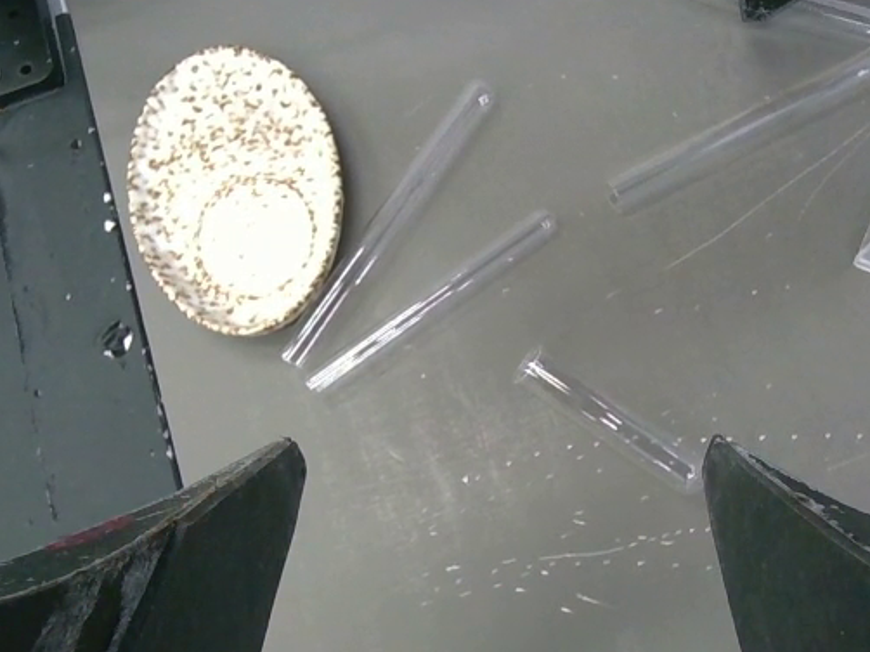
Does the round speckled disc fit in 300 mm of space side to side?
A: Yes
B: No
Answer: A: Yes
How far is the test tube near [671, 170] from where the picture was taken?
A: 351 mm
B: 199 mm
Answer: A: 351 mm
